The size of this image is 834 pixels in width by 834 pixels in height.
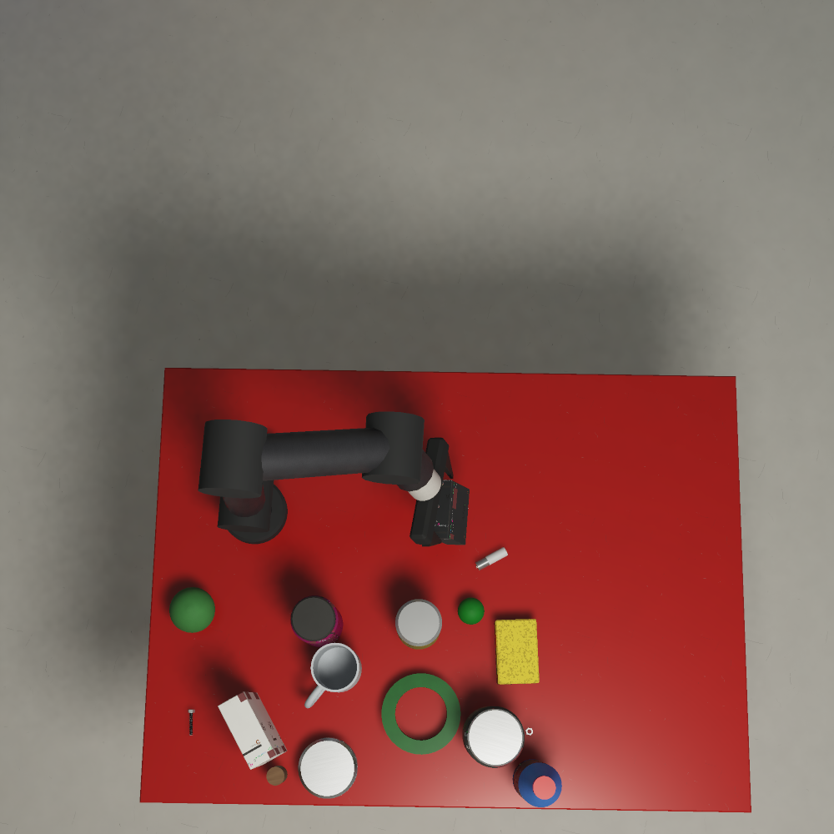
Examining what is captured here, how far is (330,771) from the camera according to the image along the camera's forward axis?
6.242ft

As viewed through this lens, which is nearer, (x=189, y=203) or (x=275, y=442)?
(x=275, y=442)

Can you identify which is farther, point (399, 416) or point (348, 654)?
point (348, 654)

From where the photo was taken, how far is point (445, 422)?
2046 millimetres

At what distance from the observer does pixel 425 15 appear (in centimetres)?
302.1

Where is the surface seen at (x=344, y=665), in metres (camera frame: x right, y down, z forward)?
(-0.107, 0.368, 1.965)

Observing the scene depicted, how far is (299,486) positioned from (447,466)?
0.946 feet

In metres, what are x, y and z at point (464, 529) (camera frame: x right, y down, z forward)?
(0.067, 0.159, 1.872)

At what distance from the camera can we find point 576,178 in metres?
2.937

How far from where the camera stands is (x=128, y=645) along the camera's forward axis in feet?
8.934

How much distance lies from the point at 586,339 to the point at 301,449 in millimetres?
1384

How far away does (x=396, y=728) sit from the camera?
1.926m

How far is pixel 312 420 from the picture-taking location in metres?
2.047

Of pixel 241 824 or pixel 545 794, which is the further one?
pixel 241 824

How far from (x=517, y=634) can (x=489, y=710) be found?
0.149 meters

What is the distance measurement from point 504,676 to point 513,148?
4.645 feet

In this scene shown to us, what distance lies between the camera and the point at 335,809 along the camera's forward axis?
2654 millimetres

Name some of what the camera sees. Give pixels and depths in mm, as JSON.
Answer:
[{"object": "ball", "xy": [192, 610], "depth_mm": 1920}, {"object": "jar", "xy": [316, 620], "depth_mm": 1831}]
